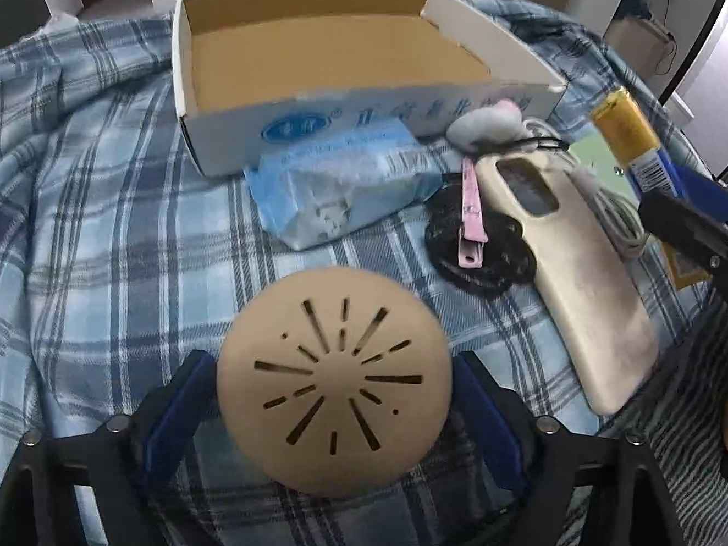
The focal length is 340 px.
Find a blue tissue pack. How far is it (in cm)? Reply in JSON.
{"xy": [331, 185], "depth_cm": 12.7}
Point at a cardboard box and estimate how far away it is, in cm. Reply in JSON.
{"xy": [273, 66], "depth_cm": 20.0}
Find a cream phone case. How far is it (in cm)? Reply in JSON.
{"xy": [588, 291], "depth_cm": 12.9}
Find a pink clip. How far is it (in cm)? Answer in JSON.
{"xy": [472, 235], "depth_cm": 11.9}
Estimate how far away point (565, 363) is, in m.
0.124
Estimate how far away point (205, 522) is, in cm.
8.7
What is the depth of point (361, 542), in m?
0.090
